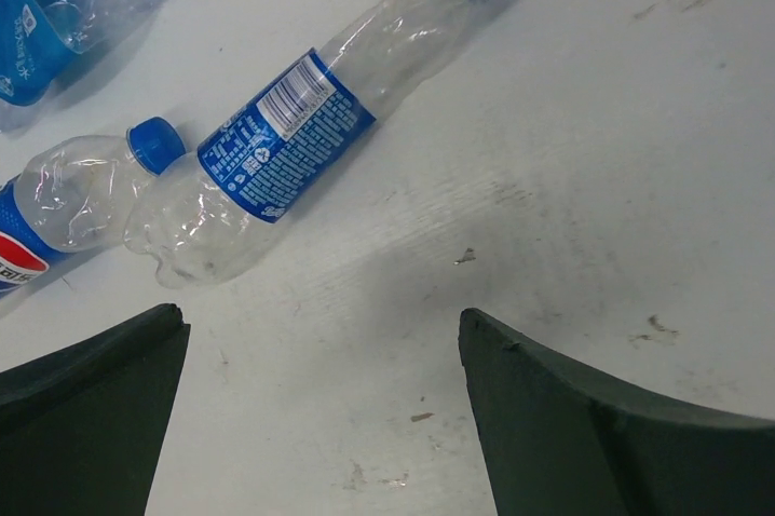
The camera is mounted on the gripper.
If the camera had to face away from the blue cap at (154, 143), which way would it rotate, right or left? right
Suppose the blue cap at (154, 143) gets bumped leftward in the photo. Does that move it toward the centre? no
